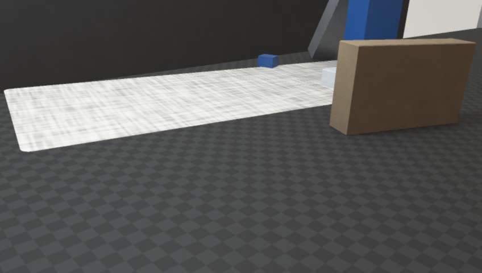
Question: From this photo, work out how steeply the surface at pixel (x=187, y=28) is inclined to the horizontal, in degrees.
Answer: 90

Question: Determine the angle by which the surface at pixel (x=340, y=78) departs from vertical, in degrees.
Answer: 0

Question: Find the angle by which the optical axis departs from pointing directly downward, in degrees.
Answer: 69

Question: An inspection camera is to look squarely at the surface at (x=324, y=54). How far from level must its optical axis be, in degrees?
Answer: 35

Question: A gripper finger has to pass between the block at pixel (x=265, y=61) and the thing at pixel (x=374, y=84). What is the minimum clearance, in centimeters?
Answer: 27

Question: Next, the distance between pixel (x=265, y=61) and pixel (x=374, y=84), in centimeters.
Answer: 31

